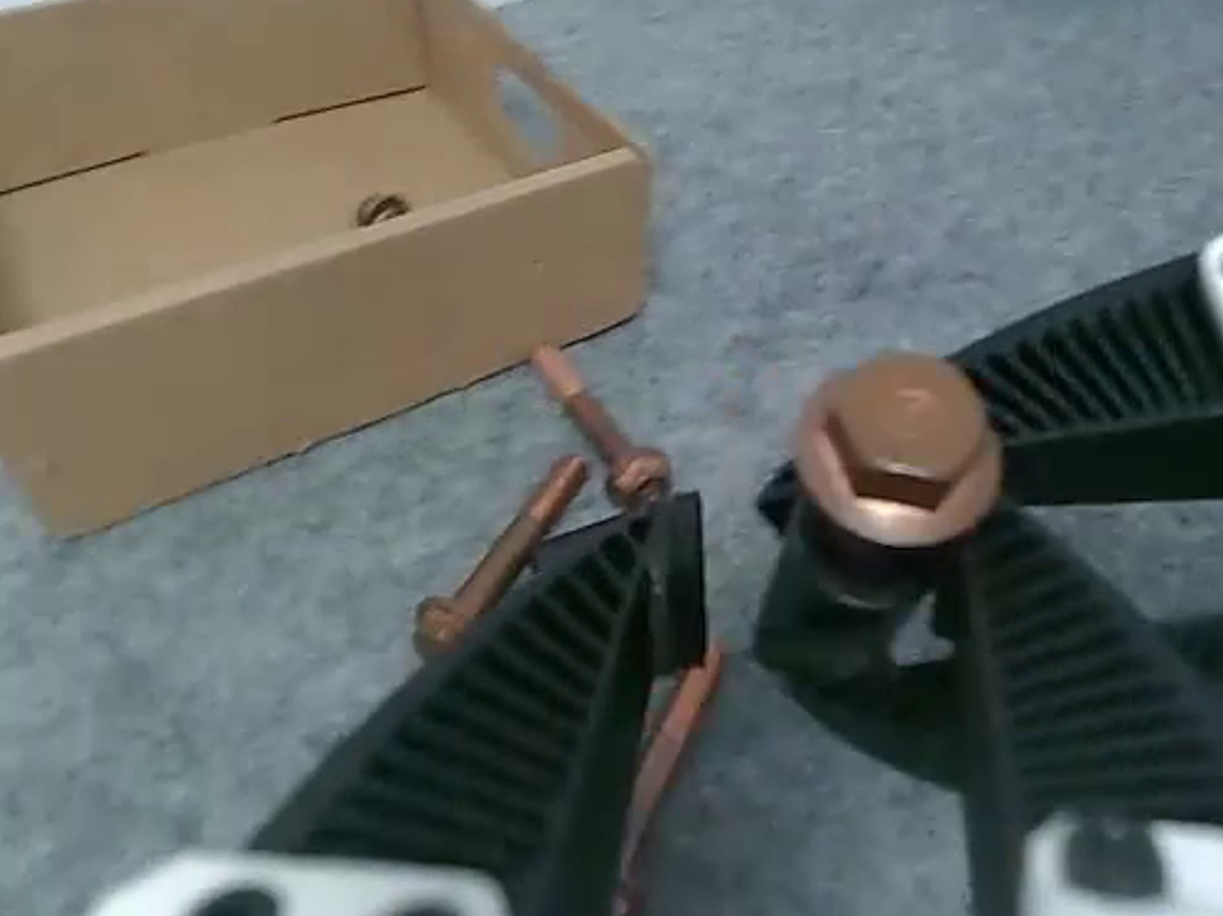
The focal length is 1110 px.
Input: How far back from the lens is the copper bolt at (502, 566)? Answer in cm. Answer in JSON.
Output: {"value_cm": 28.3}
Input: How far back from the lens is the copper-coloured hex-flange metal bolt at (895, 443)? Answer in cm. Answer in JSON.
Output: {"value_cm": 11.1}
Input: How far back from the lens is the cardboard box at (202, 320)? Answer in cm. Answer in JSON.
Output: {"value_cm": 27.8}
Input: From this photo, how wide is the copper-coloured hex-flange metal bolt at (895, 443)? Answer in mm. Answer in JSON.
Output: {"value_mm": 20}
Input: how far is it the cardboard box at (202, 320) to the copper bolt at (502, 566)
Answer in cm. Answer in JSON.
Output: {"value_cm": 9.7}
